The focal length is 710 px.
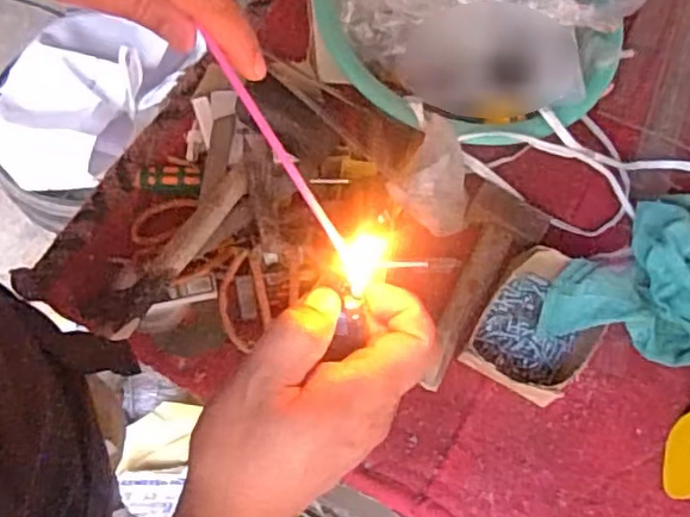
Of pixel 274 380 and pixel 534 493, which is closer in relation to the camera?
pixel 274 380

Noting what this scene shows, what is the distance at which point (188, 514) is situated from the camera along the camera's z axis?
0.329m

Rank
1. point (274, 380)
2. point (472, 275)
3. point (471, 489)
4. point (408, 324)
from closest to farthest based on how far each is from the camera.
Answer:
point (274, 380)
point (408, 324)
point (471, 489)
point (472, 275)

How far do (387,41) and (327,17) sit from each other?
67 mm

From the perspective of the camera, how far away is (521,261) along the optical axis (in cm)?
69.5

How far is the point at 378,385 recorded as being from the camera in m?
0.339

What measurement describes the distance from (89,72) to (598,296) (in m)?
0.803

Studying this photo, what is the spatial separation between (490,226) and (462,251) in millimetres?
39

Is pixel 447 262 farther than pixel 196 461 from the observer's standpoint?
Yes

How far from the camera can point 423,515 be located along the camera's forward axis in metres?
0.638

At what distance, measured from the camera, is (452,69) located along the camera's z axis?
0.721m

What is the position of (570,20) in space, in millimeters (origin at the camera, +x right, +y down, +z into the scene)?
(224, -237, 723)

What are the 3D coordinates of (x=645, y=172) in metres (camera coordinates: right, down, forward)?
(0.332, -0.095, 0.802)

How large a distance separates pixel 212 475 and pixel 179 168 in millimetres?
447

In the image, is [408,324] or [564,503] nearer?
[408,324]

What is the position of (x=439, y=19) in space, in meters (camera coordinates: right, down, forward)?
(0.091, -0.232, 0.700)

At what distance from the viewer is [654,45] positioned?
885 millimetres

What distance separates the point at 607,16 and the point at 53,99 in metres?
0.776

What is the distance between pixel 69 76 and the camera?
1.066 metres

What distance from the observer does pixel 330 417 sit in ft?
1.080

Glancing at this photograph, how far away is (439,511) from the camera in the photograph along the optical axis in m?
0.637

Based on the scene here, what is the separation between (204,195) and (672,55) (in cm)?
60.1

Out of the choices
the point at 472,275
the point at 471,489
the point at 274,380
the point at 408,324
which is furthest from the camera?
the point at 472,275
